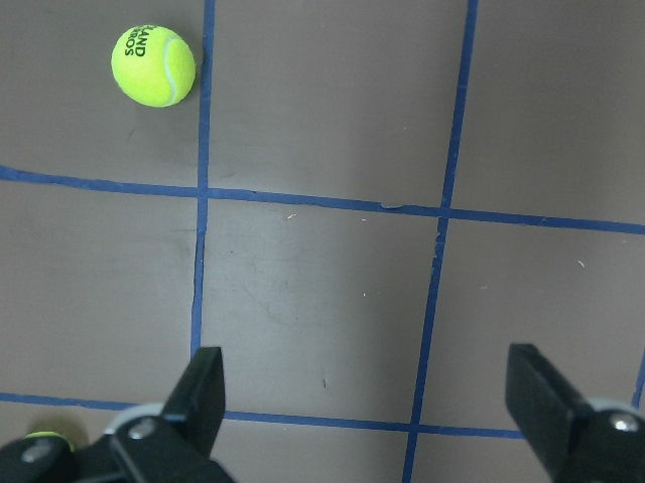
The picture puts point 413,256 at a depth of 472 mm.
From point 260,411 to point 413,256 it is 232 mm.
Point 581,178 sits 460 mm from the camera.
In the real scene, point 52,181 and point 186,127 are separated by 140 mm, point to point.
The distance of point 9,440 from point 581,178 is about 652 mm.
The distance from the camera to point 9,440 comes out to 503 mm.
